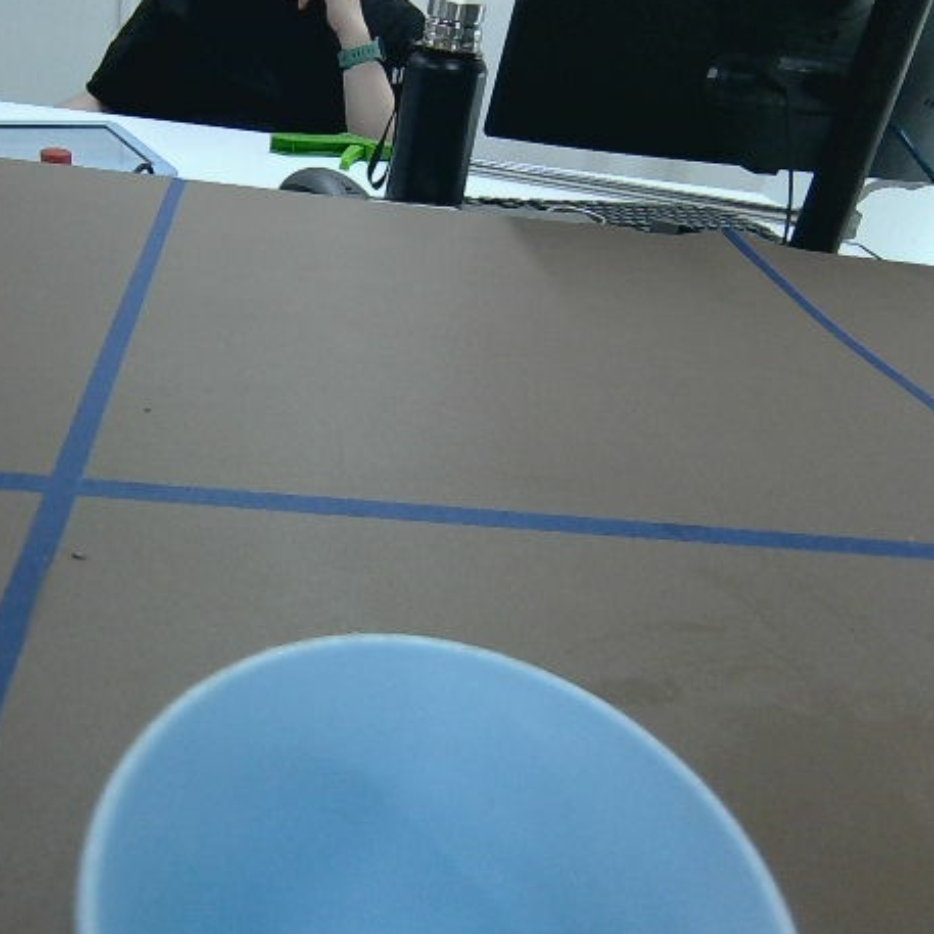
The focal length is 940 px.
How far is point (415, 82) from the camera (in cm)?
76.7
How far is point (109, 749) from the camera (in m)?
0.222
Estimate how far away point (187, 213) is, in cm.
59.3
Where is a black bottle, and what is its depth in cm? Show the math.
Location: (446, 68)
Endpoints: (400, 95), (479, 108)
Span in pixels = sqrt((479 - 400)**2 + (108 - 95)**2) = 80 px
Real span ~ 6.6 cm
Distance = focal length * real span / span in pixels = 940 * 6.6 / 80 = 77.5 cm
